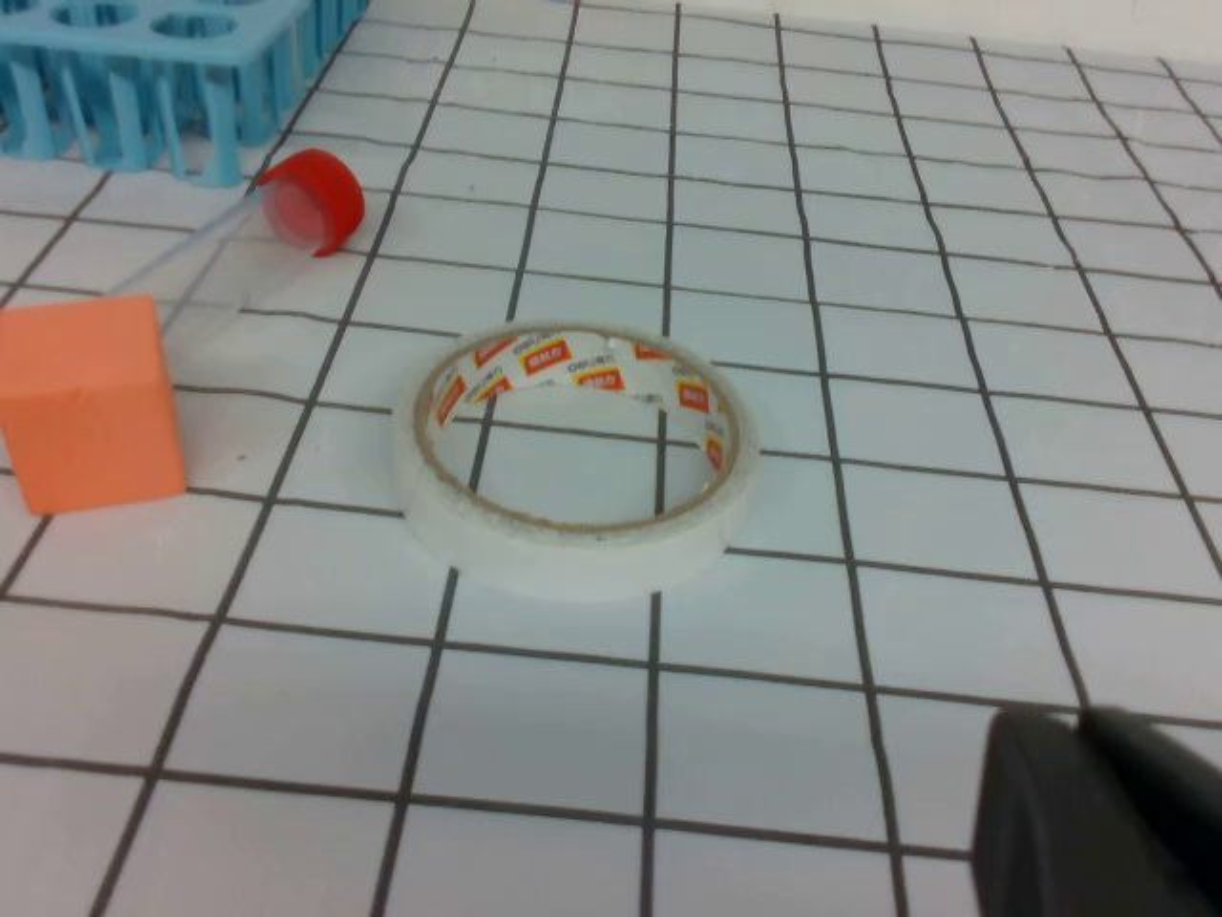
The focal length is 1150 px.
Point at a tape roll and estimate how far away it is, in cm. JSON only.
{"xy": [531, 554], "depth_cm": 27.5}
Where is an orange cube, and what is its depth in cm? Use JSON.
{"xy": [86, 396], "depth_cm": 26.8}
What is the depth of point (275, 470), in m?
0.31
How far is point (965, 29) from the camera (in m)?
0.59
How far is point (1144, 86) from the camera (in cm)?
56.9
